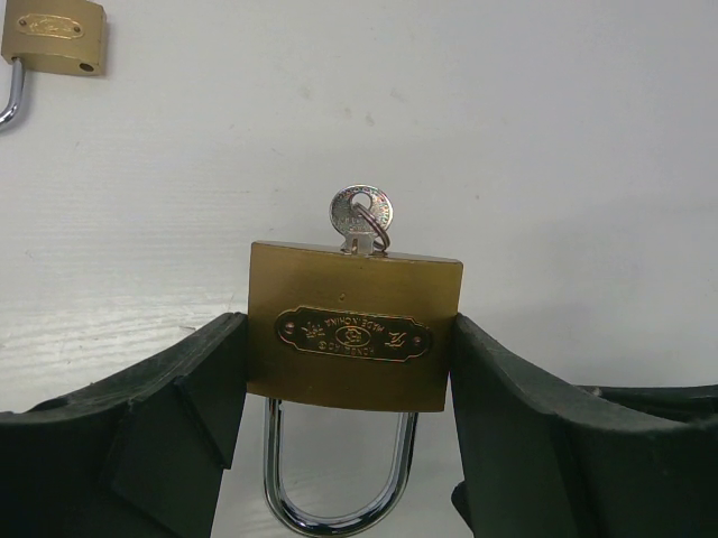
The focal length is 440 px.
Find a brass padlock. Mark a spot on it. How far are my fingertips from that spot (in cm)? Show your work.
Where the fingertips would meet: pixel (350, 321), depth ≈ 15.0 cm
Brass padlock: pixel (350, 322), depth ≈ 13.5 cm
Ahead = object depth - fingertip depth = 13.5 - 15.0 = -1.5 cm
Right of the fingertips ≈ 0.0 cm
Down from the fingertips ≈ -0.1 cm
Straight-line distance = √(ahead² + right² + down²) = √((-1.5)² + 0.0² + (-0.1)²) = 1.5 cm
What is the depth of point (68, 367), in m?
0.23
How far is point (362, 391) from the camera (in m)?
0.14
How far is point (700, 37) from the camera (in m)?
0.43
